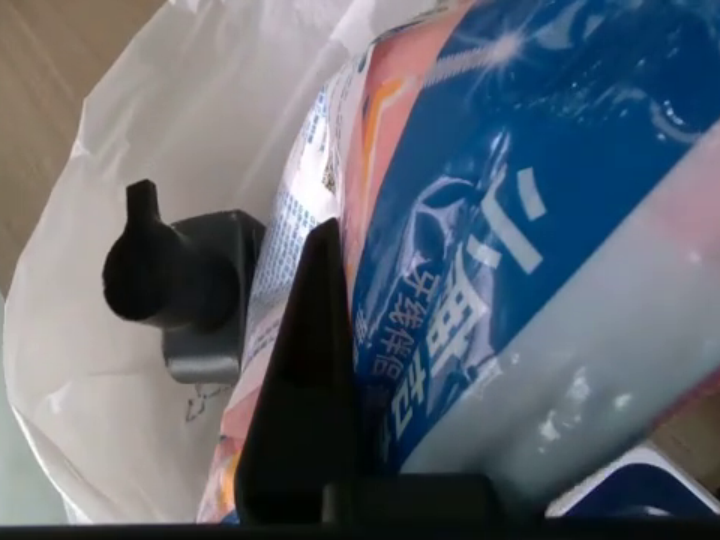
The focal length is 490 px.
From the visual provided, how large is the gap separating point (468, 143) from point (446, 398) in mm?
33

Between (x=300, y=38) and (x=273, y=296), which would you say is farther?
(x=300, y=38)

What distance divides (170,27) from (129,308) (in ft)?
0.605

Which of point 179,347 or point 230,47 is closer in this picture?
point 179,347

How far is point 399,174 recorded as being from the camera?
0.076m

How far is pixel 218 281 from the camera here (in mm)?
161

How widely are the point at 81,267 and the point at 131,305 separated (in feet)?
0.326

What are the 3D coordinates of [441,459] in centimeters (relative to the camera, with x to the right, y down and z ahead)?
(1.1, 2.5, 6.5)

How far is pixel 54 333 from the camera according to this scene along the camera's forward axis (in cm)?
20.1

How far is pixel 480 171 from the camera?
63mm

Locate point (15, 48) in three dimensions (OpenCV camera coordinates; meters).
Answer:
(-0.288, -0.186, 0.381)

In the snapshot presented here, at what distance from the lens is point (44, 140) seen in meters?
0.346

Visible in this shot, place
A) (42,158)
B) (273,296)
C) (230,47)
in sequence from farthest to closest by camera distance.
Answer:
(42,158)
(230,47)
(273,296)

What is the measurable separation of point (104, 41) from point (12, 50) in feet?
0.319

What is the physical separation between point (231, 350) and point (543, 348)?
0.430 feet

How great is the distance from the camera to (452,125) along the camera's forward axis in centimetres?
6.8

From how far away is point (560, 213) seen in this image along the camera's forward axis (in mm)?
56

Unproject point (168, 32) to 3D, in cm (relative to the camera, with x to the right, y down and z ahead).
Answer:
(-10.3, -12.9, 25.5)

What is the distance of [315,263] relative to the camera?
0.100m

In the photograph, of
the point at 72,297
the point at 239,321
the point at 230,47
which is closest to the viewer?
the point at 239,321

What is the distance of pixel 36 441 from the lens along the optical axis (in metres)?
0.172

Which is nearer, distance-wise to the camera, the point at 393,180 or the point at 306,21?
the point at 393,180
